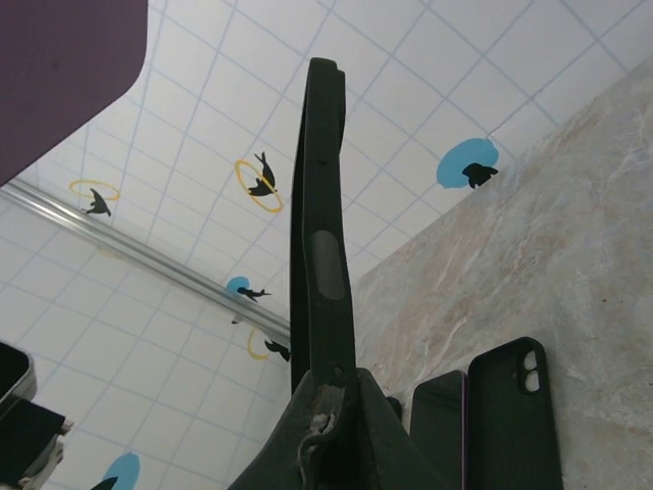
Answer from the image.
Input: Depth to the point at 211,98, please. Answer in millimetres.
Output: 546 millimeters
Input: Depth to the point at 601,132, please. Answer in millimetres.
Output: 377 millimeters
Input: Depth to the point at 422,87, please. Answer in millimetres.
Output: 467 millimeters
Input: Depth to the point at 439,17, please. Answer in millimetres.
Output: 412 millimeters
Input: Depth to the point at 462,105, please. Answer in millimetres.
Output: 472 millimeters
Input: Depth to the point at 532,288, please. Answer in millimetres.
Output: 350 millimeters
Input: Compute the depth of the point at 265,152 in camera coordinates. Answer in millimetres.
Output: 592 millimeters
